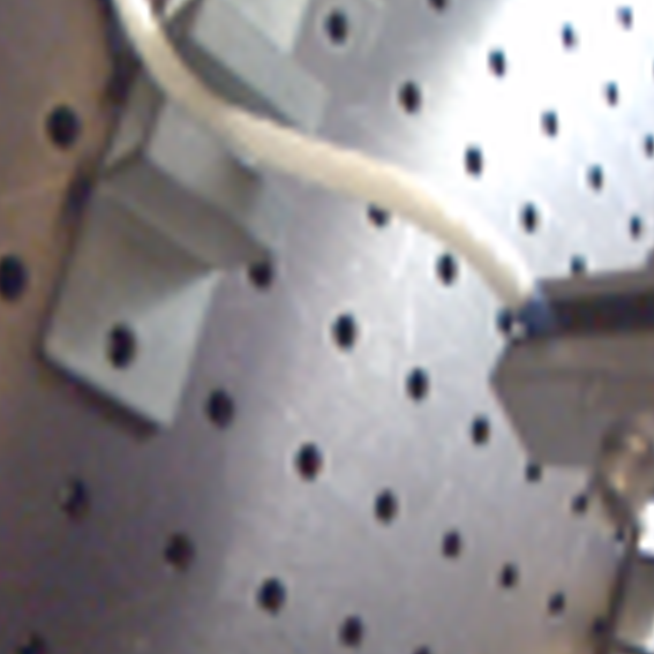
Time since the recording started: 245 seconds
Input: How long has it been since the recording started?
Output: It has been 245 seconds since the recording started.
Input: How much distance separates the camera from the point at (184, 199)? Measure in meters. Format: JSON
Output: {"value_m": 0.136}
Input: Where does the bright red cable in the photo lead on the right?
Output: The cable is cream-coloured, not red, and it leads to a grey part on the right.
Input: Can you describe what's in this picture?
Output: A pale cable runs across a metal surface dotted with rows of dark holes, with grey metal parts on the left and right.
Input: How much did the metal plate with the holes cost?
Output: I can't tell from the photo.
